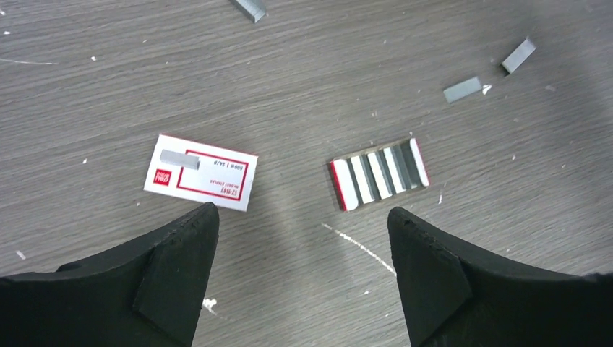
I'd like to know which is nearer the camera: pixel (316, 179) or pixel (500, 85). Return JSON. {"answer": "pixel (316, 179)"}
In terms of distance from the camera, does pixel (304, 331) exceed pixel (442, 314)? Return JSON. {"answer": true}
How far do you reckon pixel (500, 85) is from pixel (304, 331)? Answer in cm. Return JSON. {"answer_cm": 25.9}
Work out how far pixel (128, 98) is from the camera's viewpoint. Answer in cm. Return JSON. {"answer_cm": 21.8}
Can you tell how far pixel (155, 240) is from the camera? Answer in cm. Return JSON. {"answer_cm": 9.7}
Work out how far pixel (354, 311) is from the camera's viewpoint. Answer in cm. Return JSON. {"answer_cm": 22.8}
How far would I have to move to get from pixel (155, 240) to pixel (442, 314) in a straight line? Answer in cm. Return JSON. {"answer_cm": 8.9}
